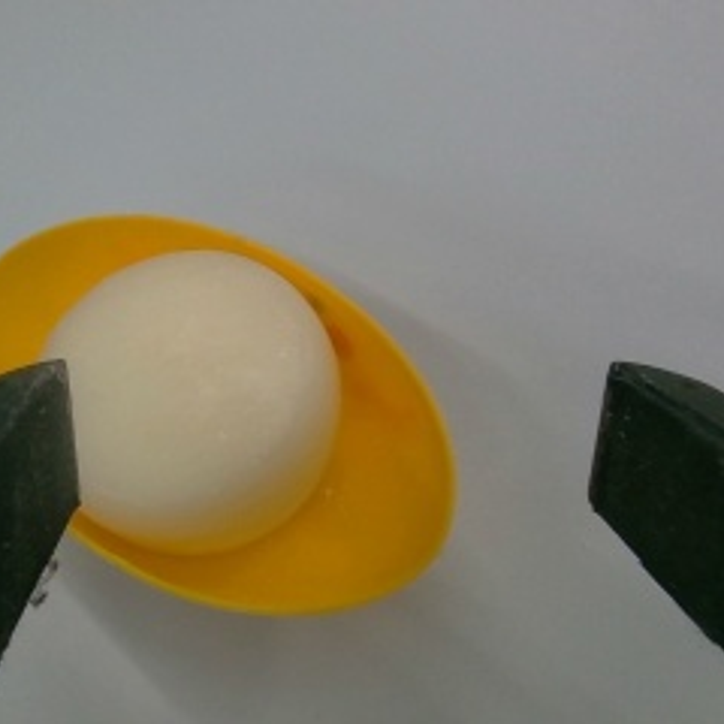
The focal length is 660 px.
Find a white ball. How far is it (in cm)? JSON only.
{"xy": [191, 345], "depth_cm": 13.2}
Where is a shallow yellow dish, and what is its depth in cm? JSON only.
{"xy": [366, 535], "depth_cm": 14.1}
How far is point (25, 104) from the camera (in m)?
0.296
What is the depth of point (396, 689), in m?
0.152
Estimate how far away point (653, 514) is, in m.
0.084
